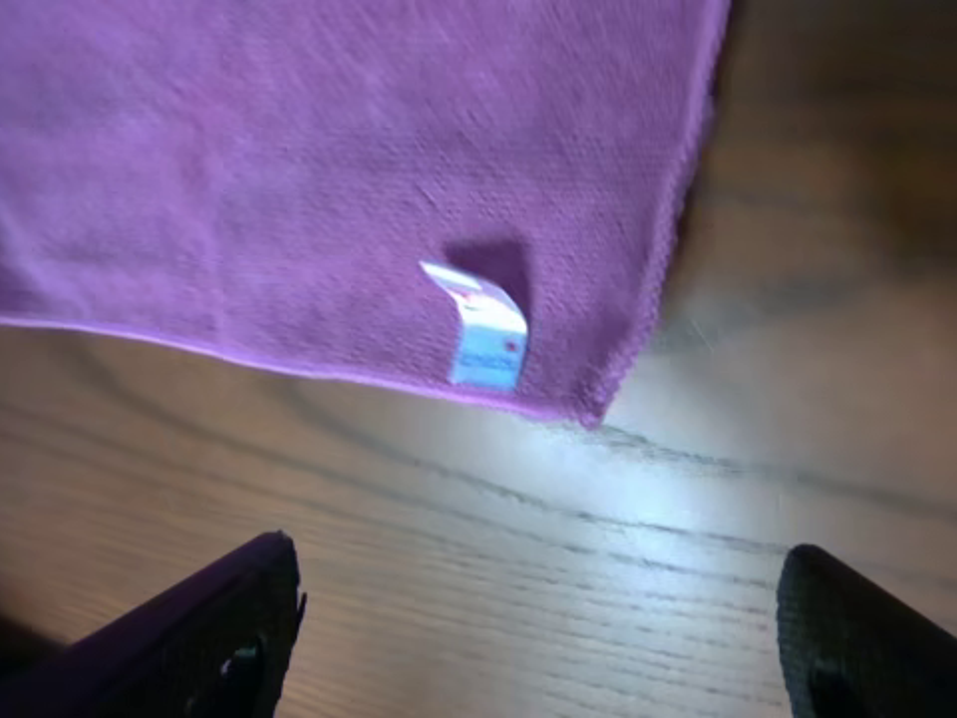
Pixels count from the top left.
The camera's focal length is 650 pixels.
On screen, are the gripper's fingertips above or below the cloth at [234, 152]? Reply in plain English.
The gripper's fingertips appear below the cloth at [234, 152] in the photo.
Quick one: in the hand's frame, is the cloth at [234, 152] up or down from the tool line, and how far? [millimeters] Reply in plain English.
The gripper's vertical error to the cloth at [234, 152], expressed in its own frame, is 47 millimeters up.
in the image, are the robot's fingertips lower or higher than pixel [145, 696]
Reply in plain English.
The robot's fingertips are higher in the image.
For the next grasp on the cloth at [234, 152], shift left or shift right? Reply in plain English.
In this image, the cloth at [234, 152] sits on the gripper's left.
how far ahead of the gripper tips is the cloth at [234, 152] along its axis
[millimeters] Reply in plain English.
Only counting the approach direction, the cloth at [234, 152] is forward of the fingertip plane by 121 millimeters.
